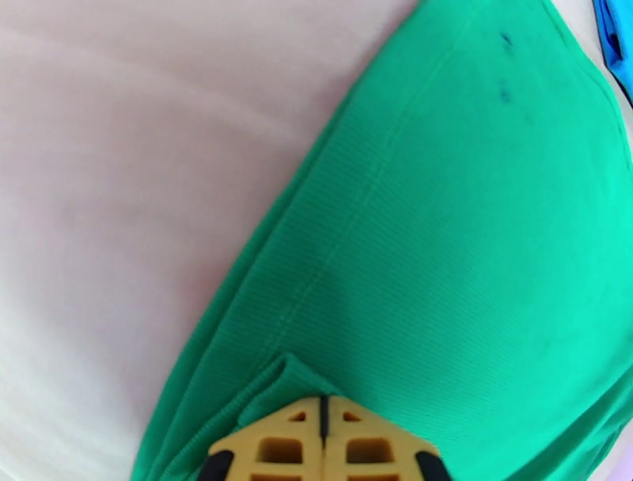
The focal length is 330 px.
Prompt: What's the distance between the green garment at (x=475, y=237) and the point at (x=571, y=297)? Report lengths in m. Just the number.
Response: 0.080

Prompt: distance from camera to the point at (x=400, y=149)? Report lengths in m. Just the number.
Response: 0.088

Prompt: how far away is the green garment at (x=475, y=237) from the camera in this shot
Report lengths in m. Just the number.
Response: 0.100

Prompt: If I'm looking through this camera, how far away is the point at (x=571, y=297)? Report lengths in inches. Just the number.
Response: 4.8

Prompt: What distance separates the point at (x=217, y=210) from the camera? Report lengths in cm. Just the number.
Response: 7.9

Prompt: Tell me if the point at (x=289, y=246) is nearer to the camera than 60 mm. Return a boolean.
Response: false

